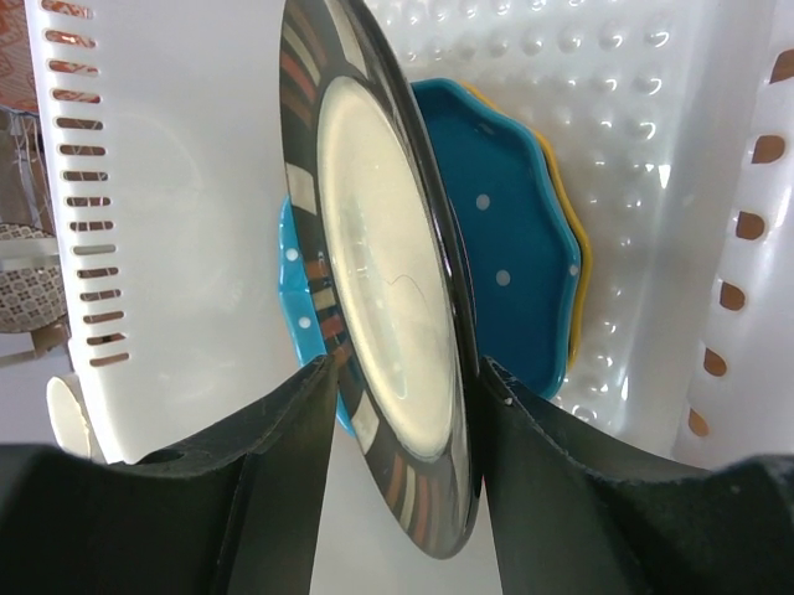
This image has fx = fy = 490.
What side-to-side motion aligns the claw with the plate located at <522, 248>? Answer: right by 5.2 cm
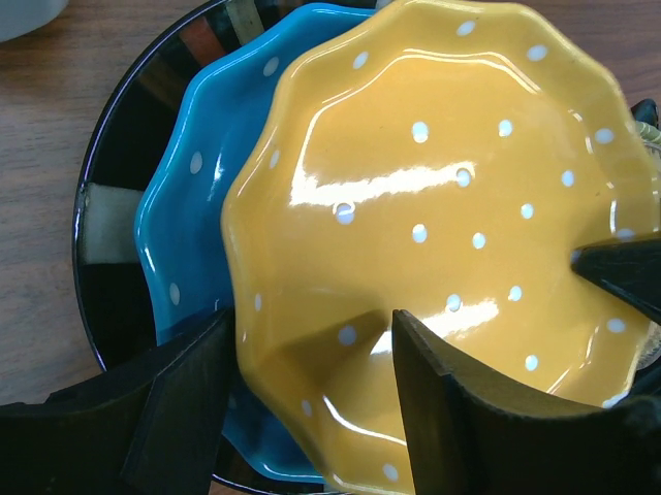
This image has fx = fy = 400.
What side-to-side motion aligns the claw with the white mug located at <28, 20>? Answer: left by 8.5 cm
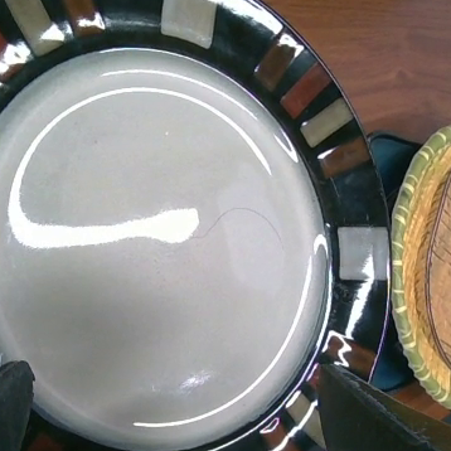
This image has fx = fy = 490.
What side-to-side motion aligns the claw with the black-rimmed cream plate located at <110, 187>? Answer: left by 2.6 cm
